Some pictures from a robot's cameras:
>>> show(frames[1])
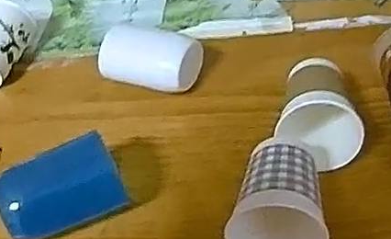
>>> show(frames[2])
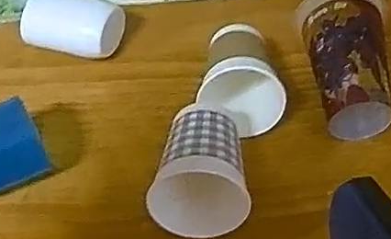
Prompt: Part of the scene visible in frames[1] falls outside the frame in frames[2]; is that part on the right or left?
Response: left

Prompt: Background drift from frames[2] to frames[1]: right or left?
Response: right

